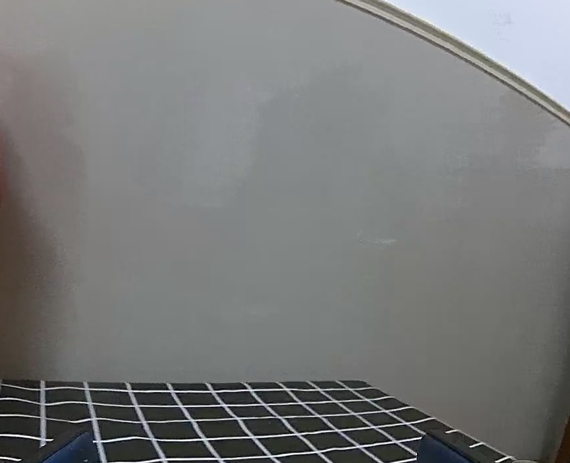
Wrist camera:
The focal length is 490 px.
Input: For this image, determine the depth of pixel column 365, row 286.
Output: Around 68.0 centimeters.
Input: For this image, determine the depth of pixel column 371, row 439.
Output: Around 45.3 centimeters.
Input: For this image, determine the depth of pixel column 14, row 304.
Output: Around 46.8 centimeters.
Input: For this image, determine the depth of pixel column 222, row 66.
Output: Around 57.8 centimeters.
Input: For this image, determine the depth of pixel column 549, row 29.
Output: Around 93.7 centimeters.
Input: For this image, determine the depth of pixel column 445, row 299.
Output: Around 75.7 centimeters.
